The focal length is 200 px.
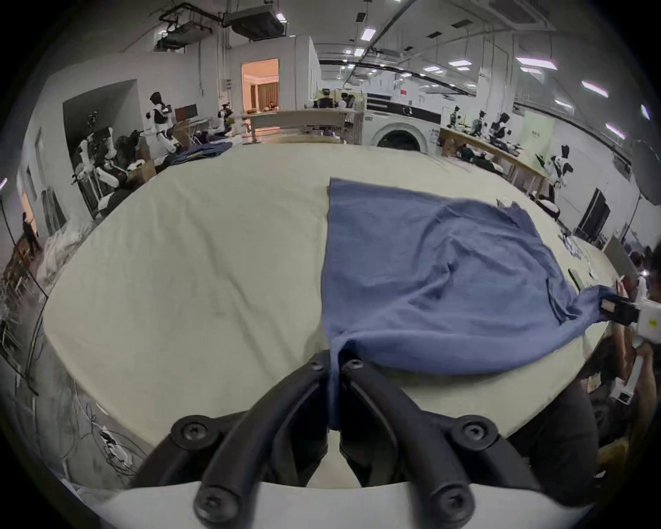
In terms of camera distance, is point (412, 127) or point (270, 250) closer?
point (270, 250)

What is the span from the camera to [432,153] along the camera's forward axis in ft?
4.053

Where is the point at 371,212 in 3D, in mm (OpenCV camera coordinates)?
(74, -95, 342)

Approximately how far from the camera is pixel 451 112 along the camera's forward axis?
167.27 inches

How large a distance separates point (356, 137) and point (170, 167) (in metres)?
1.226

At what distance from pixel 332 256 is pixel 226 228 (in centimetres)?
19.2

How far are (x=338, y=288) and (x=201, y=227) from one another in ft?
0.906

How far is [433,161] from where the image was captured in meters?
0.762

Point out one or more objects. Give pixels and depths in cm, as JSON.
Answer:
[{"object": "shirt", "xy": [428, 285], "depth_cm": 23.0}]

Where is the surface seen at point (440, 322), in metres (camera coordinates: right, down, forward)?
(0.112, 0.058, 0.175)

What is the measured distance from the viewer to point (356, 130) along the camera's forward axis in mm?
1223

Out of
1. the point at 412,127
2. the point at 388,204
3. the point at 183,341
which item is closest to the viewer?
the point at 183,341

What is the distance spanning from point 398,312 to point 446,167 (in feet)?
2.707

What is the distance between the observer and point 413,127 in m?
1.095

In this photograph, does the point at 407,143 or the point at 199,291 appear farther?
the point at 407,143

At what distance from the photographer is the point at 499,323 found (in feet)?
0.560

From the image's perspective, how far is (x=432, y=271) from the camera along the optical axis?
0.245m

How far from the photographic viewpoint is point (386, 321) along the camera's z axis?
0.183 metres
